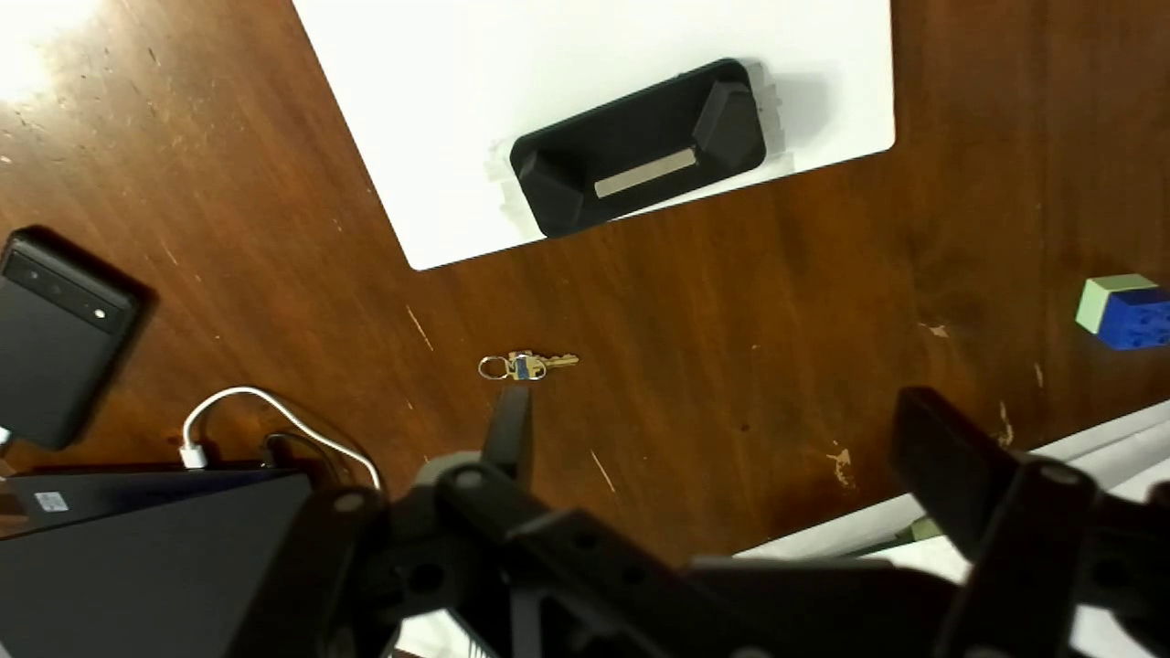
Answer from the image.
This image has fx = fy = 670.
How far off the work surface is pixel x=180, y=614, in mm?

52

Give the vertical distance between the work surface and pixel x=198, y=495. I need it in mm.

32

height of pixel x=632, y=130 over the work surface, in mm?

15

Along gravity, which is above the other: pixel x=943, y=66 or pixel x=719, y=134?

pixel x=719, y=134

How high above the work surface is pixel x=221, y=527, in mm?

35

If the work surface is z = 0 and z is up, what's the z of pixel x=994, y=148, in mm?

0

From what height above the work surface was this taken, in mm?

394

